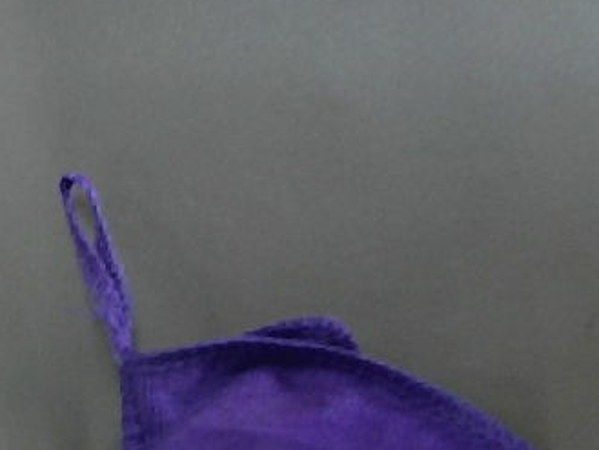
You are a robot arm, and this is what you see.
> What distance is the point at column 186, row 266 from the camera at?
8.7 in
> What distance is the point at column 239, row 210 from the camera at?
8.7 in
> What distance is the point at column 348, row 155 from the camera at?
8.8 in
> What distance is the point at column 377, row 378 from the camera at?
8.2 in
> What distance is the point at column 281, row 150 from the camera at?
8.8 in
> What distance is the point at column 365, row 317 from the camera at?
8.7 in
